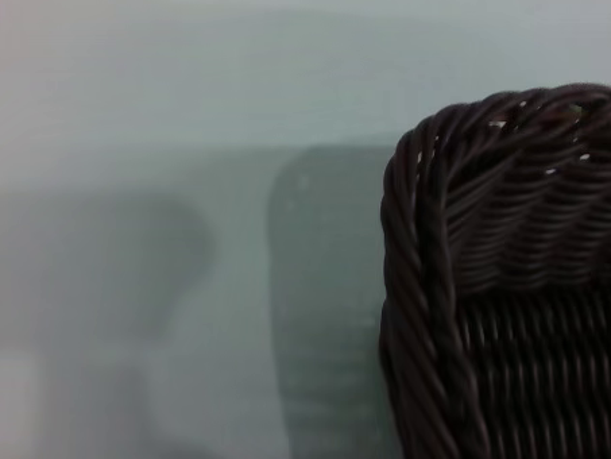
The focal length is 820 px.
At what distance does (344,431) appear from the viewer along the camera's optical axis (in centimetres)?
28.8

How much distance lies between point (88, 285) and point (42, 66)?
0.087 metres

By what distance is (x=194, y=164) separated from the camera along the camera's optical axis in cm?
31.0

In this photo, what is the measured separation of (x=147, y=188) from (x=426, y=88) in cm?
13.4

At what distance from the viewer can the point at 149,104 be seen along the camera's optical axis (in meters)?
0.313

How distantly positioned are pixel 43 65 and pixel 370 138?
0.429 ft

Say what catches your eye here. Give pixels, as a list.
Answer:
- brown basket (532, 161)

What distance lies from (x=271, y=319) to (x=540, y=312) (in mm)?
108

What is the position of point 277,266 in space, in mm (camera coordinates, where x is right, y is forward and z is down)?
(-10, 304, 14)

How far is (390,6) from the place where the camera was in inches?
14.60

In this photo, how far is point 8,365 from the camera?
262 mm

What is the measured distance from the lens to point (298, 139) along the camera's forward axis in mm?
329

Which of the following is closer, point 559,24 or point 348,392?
point 348,392

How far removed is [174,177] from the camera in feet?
0.999

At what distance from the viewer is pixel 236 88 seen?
12.92 inches

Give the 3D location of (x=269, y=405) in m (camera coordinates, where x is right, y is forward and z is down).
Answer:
(-0.013, 0.282, 0.061)

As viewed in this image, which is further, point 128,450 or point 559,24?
point 559,24

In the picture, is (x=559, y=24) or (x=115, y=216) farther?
(x=559, y=24)
